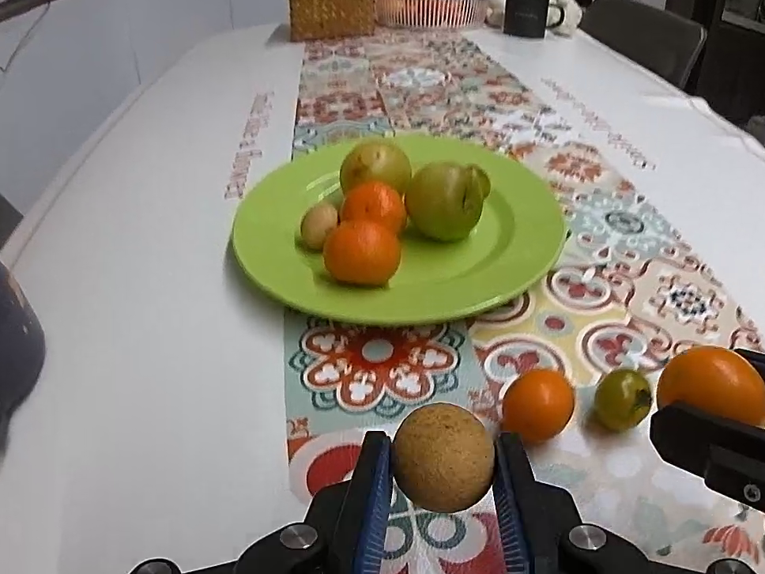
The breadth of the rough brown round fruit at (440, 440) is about 0.9 inches.
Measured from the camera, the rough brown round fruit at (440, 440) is 4.4 inches away.
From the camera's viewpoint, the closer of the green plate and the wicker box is the green plate.
